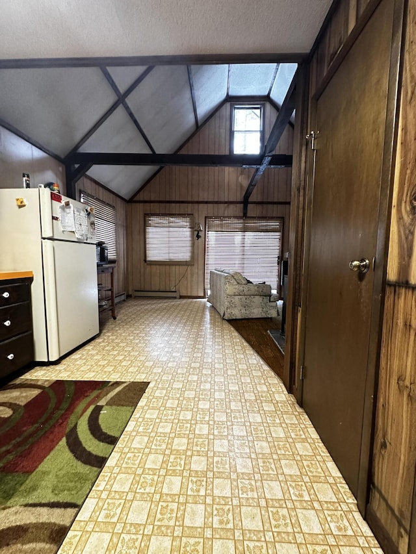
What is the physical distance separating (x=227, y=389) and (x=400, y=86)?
6.25 feet

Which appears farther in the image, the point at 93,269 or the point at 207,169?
the point at 207,169

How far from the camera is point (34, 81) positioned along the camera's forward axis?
7.49ft

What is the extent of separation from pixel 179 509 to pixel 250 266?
5.45 m

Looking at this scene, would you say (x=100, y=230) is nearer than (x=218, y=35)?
No

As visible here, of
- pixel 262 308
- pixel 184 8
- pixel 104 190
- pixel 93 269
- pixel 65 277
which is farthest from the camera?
pixel 104 190

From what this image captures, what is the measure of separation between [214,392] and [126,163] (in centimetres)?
363

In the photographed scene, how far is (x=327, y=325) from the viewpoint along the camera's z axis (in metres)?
1.25

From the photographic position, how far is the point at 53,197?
203 cm

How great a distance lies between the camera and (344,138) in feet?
3.67

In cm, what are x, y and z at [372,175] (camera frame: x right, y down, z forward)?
(66, -41, 91)

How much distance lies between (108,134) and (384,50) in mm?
3780

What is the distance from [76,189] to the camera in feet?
12.3

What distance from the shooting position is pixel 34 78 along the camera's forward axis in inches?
89.0

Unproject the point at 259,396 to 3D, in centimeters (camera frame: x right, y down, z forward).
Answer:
(38, 90, 170)

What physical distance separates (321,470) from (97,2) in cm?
275

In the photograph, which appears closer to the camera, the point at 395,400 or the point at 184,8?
the point at 395,400

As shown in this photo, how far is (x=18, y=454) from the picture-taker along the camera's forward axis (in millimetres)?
1170

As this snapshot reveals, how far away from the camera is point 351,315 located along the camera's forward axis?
3.36ft

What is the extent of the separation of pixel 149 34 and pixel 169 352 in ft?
8.46

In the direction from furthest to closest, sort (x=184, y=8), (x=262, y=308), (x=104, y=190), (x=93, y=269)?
(x=104, y=190)
(x=262, y=308)
(x=93, y=269)
(x=184, y=8)

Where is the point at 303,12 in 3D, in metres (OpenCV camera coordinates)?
(0.53, -1.47, 1.26)

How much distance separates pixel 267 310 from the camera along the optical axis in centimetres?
398
